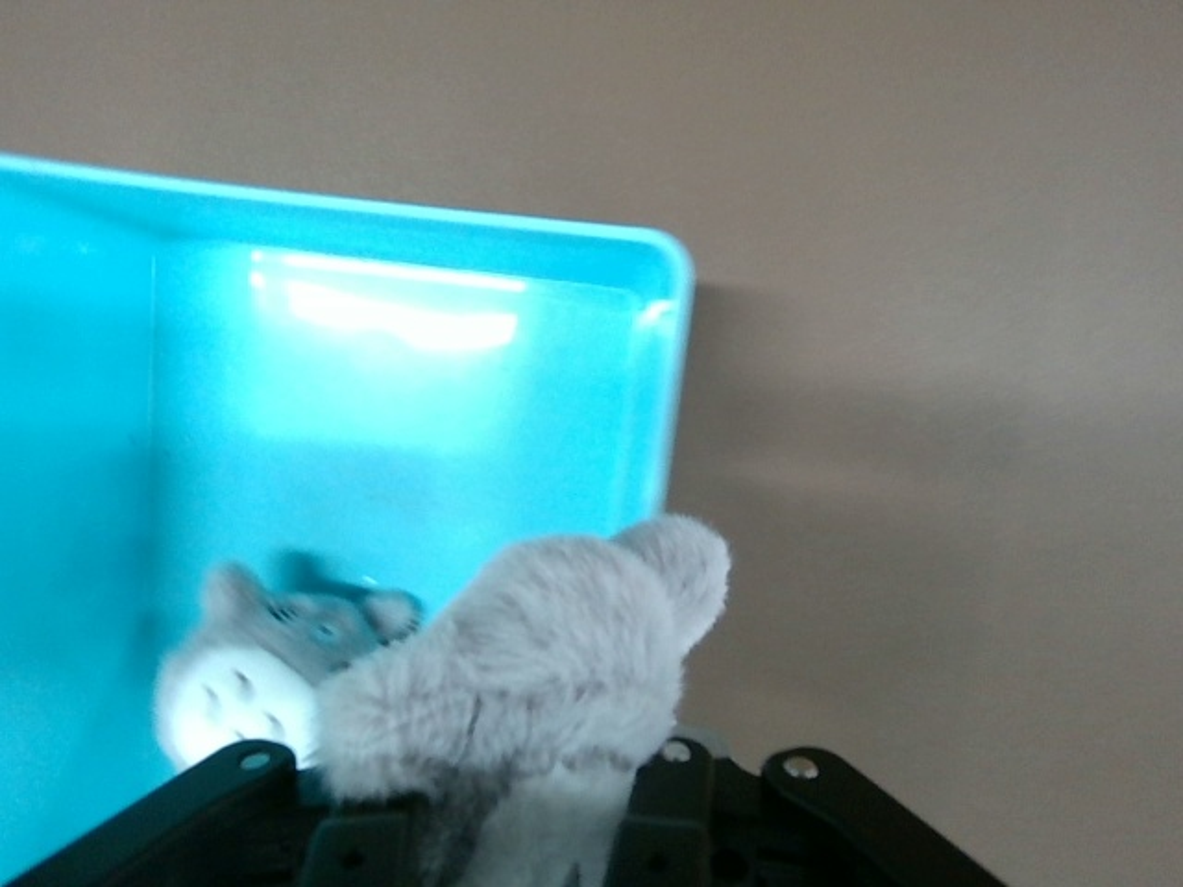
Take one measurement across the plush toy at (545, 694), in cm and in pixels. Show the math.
Real span ≈ 4.3 cm
Edges: (416, 634), (659, 748)
Span in the image = √((659 - 416)² + (748 - 634)²) = 268 px
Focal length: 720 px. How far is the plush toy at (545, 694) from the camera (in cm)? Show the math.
Distance from the camera = focal length · real span / span in the image = 720 · 4.3 / 268 = 11.6 cm
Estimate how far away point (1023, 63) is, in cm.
29.6
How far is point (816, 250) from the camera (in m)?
0.310
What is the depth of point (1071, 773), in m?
0.340
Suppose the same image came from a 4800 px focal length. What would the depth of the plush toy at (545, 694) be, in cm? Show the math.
Distance from the camera = focal length · real span / span in the image = 4800 · 4.3 / 268 = 77.0 cm
